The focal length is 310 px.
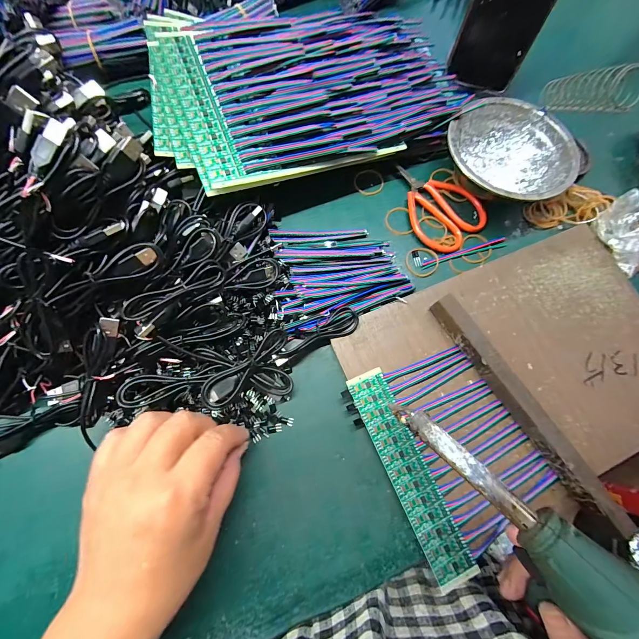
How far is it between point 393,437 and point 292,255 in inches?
7.23

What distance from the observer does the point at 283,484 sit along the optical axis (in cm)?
24.4

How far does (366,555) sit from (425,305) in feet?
0.69

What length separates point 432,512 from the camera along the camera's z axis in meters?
0.24

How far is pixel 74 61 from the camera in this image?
1.062 ft

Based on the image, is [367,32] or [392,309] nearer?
[392,309]

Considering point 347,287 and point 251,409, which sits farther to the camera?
point 347,287

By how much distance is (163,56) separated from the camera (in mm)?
281

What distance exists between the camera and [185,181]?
29.0 centimetres

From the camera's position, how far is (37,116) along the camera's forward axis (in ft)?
0.61

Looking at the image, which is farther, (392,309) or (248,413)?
(392,309)

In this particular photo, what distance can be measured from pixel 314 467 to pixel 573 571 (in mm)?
162

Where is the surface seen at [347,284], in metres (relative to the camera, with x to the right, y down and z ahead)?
(0.027, -0.033, 0.289)

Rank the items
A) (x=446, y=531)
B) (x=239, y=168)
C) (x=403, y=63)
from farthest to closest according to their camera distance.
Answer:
(x=403, y=63) > (x=239, y=168) > (x=446, y=531)

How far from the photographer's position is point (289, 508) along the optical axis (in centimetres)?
24.0

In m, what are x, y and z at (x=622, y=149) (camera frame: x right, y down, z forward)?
(0.375, -0.210, 0.380)

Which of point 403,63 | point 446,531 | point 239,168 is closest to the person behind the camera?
point 446,531

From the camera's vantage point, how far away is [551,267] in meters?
0.31

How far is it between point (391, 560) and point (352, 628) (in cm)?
5.0

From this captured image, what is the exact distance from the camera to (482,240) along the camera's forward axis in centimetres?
32.3

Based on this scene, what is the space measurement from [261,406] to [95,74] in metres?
0.40

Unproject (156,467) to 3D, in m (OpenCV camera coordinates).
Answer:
(-0.092, 0.083, 0.173)

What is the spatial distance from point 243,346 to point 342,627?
0.687 ft
